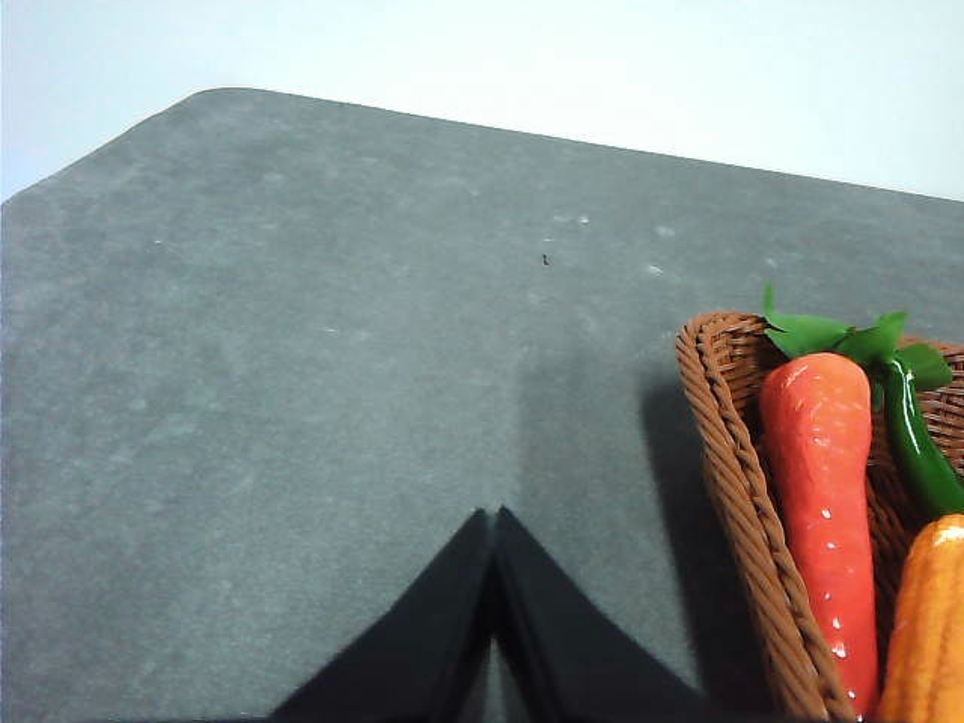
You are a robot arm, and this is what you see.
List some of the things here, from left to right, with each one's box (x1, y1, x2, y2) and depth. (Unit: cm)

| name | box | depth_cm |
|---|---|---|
| brown wicker basket | [676, 312, 964, 720] | 30.8 |
| red carrot | [761, 352, 878, 715] | 26.4 |
| green chili pepper | [878, 355, 964, 517] | 28.0 |

